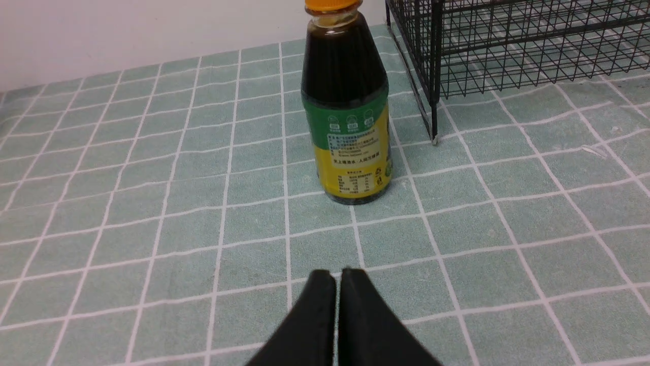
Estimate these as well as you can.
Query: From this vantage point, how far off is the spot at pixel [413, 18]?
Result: 15.0 in
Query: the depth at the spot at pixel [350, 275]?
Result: 4.3 in
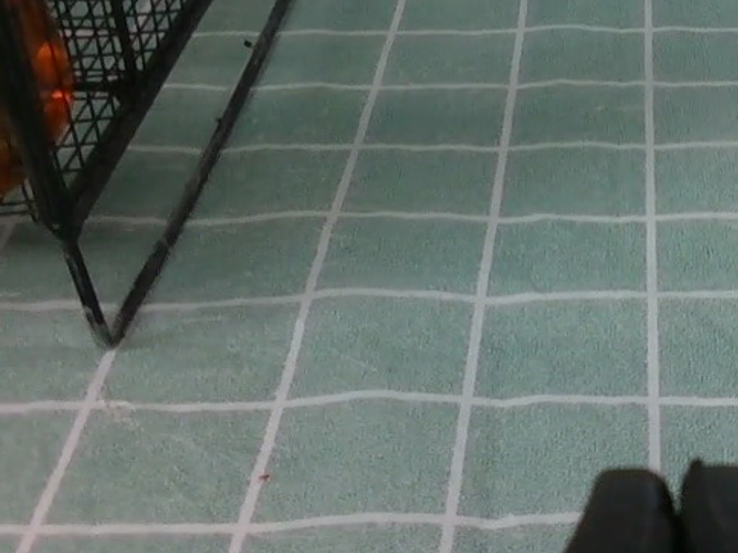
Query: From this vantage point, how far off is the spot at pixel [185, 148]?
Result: 19.0 in
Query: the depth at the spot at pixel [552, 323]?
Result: 15.2 in
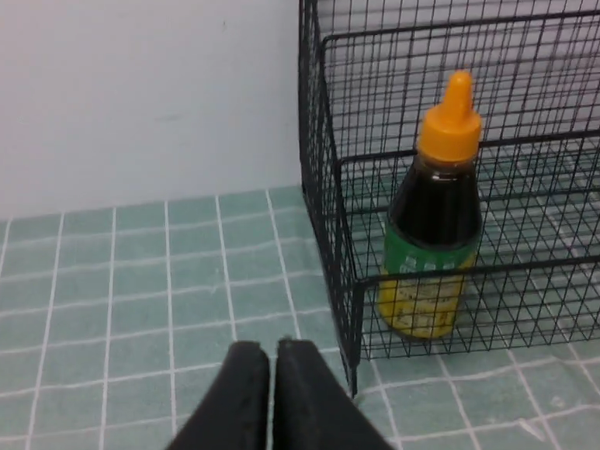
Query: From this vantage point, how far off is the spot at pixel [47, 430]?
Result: 17.9 in
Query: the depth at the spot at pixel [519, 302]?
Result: 20.9 in
